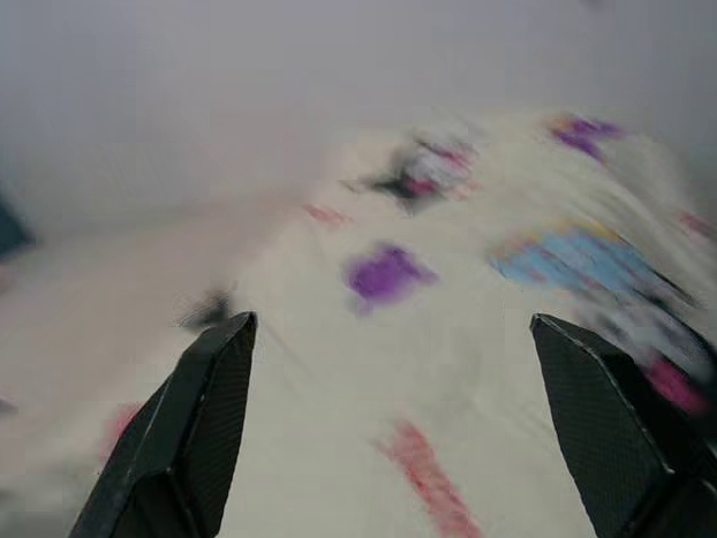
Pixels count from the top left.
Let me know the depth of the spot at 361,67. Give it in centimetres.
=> 87.7
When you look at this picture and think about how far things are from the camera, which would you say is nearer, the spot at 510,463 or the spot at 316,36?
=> spot at 510,463
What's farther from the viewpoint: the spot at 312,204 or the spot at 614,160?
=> spot at 312,204
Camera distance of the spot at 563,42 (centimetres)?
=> 78.2
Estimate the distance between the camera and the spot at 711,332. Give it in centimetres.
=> 41.1
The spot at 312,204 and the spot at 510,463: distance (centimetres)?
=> 60.9
